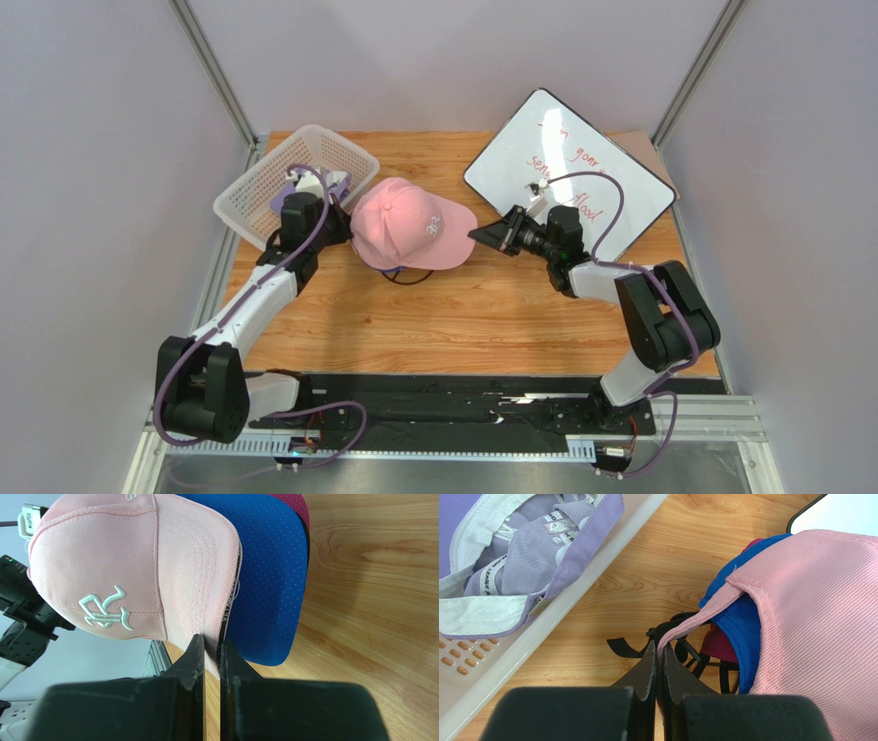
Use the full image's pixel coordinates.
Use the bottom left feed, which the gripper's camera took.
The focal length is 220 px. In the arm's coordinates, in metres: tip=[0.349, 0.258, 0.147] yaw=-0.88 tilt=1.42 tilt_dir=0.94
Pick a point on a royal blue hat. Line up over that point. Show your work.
Royal blue hat: pixel (267, 581)
Going straight down, the gripper lands at: (335, 661)
Error right in the image ≈ 0.040 m (as if seen from straight overhead; perspective puts the point's pixel left of the landing spot)
Error up in the image ≈ 0.031 m
Image right, in the arm's axes = (cos(yaw), sin(yaw)) = (cos(-0.88), sin(-0.88)) = (0.637, -0.771)
Image up, in the arm's axes = (-sin(yaw), cos(yaw)) = (0.771, 0.637)
Move = error right × image right + error up × image up = 0.040 × (0.637, -0.771) + 0.031 × (0.771, 0.637) = (0.049, -0.011) m
Target = tip + move = (0.349, 0.258) + (0.049, -0.011) = (0.398, 0.247) m
Distance to move = √(0.049² + (-0.011)²) = 0.050 m
Lined up before the move (within 0.02 m)? 0.050 ≥ 0.02, so no
